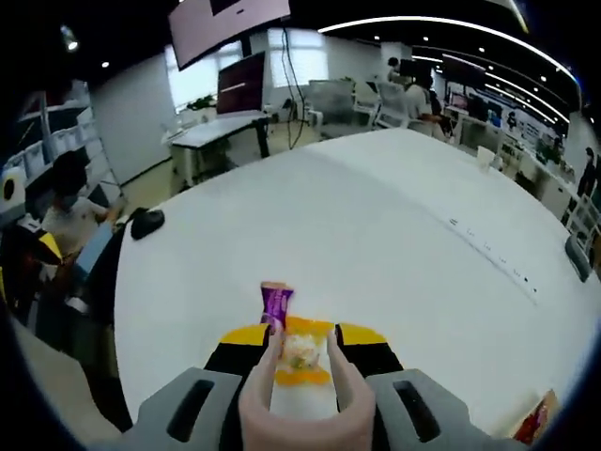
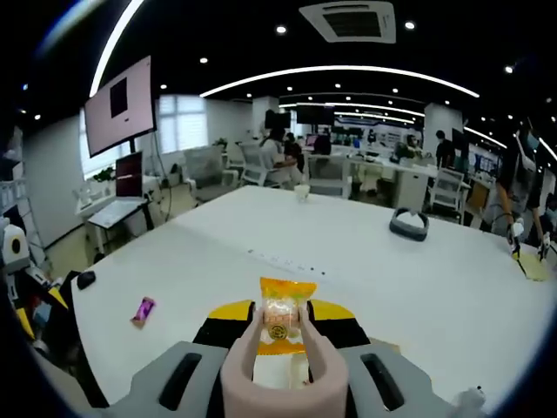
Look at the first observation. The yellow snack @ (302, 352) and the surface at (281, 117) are 5043 millimeters apart.
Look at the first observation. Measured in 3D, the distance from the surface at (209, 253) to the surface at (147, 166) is 4558 millimeters.
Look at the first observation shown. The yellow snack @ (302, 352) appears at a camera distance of 159 millimeters.
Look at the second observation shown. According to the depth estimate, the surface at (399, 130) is 4418 millimeters from the camera.
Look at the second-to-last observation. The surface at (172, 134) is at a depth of 1515 millimeters.
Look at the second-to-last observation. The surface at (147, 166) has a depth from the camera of 3169 millimeters.
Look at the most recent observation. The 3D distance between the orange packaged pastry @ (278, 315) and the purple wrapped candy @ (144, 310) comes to 394 millimeters.
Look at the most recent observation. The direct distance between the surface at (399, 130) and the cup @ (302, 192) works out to 5603 millimeters.
